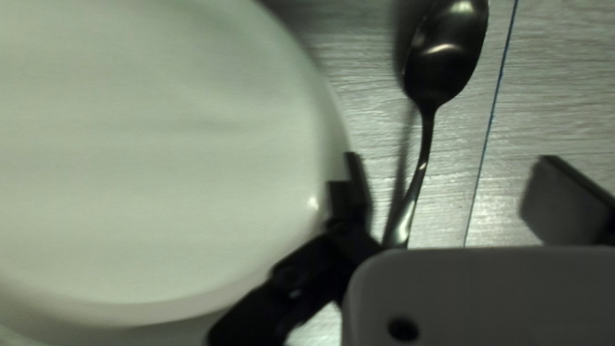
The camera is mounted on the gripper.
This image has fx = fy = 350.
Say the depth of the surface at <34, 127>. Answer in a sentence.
It's about 16 cm away.
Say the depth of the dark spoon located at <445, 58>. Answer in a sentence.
It's about 16 cm away.
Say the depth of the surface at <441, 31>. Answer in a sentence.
It's about 16 cm away.
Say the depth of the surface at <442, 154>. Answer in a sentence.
It's about 19 cm away.
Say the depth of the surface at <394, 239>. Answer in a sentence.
It's about 21 cm away.
